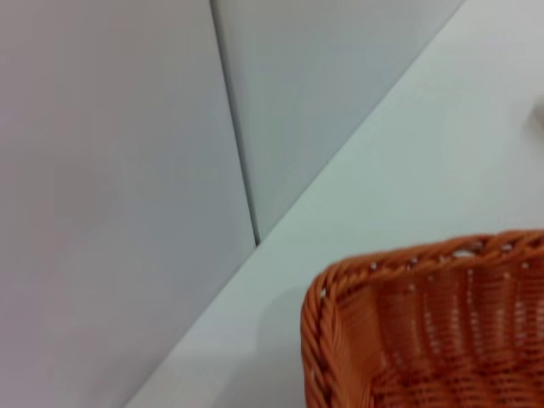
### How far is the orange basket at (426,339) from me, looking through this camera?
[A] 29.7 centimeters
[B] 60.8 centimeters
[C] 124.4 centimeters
[A] 29.7 centimeters

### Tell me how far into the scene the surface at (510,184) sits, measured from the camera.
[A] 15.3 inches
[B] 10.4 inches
[A] 15.3 inches

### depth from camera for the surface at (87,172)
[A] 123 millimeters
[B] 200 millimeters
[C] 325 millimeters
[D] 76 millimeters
[B] 200 millimeters

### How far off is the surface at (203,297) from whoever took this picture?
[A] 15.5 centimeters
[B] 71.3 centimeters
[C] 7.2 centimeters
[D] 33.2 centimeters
[D] 33.2 centimeters

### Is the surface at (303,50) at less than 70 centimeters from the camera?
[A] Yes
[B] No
[A] Yes

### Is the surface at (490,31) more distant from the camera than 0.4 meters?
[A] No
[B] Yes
[B] Yes

